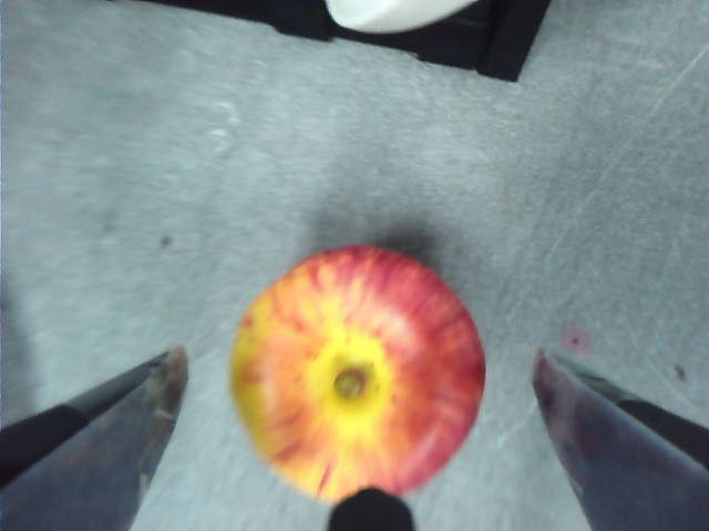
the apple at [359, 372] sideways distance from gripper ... 1 millimeter to the left
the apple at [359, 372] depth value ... 126 millimeters
